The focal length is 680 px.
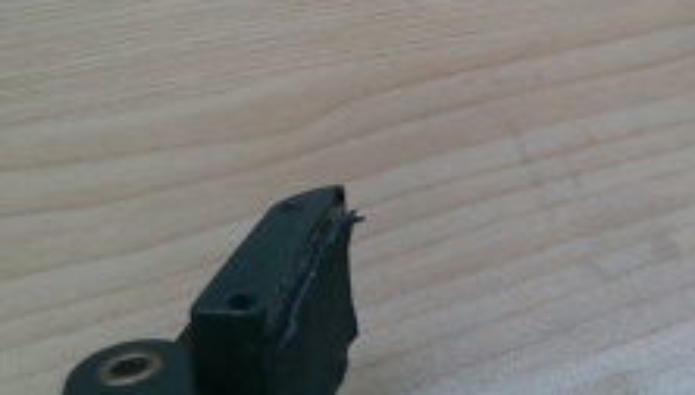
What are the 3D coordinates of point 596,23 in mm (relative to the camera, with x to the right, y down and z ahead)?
(67, -47, 174)

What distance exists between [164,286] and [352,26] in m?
0.08

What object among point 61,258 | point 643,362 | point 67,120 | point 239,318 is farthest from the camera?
point 67,120

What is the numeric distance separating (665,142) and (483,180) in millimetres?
45

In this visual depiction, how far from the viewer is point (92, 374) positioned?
0.07 metres

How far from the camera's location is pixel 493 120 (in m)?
0.16

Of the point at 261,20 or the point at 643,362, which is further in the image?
the point at 261,20

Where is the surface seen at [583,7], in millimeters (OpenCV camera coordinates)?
(64, -52, 178)

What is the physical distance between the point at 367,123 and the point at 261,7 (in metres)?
0.05

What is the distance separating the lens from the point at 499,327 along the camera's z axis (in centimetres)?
12.9

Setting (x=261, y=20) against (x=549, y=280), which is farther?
(x=261, y=20)

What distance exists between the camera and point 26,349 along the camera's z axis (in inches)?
5.48

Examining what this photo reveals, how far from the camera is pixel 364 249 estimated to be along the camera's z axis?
0.468 feet

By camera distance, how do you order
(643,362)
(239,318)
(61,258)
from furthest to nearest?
(61,258) > (643,362) > (239,318)

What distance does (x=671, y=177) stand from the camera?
0.14 m

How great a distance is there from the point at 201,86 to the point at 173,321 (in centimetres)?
6.3

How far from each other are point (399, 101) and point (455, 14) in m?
0.04

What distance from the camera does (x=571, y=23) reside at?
0.17 meters

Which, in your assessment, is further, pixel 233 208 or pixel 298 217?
pixel 233 208

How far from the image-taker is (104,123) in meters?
0.17

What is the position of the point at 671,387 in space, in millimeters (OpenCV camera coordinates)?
(60, 35, 117)

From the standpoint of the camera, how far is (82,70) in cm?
18.2

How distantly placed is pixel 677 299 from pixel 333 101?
0.09 m
